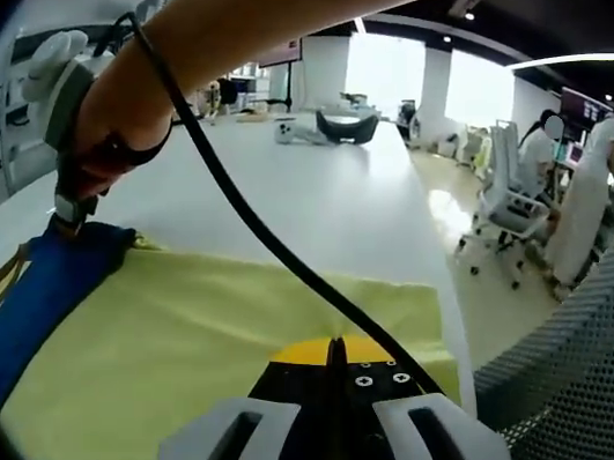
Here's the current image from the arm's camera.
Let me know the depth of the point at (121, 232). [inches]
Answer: Approximately 7.3 inches.
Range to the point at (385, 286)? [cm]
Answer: Approximately 15.2 centimeters.
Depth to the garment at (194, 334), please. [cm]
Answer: Approximately 12.0 centimeters.
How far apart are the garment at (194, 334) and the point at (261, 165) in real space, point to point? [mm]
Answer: Approximately 324 millimeters.
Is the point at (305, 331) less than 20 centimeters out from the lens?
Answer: Yes.
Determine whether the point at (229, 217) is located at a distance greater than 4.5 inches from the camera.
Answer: Yes.
